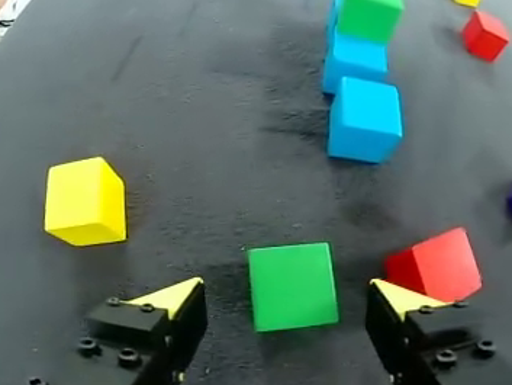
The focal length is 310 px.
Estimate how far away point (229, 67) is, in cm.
18.0
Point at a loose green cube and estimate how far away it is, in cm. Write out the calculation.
Pixel: (293, 286)
Endpoints: (249, 291), (336, 281)
Size in the image = sqrt((336 - 249)^2 + (291 - 281)^2) = 88 px
Actual size ≈ 3.0 cm
Depth = focal length * actual size / size in the image = 310 * 3.0 / 88 = 10.6 cm
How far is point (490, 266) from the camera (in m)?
0.142
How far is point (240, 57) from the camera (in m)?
0.185
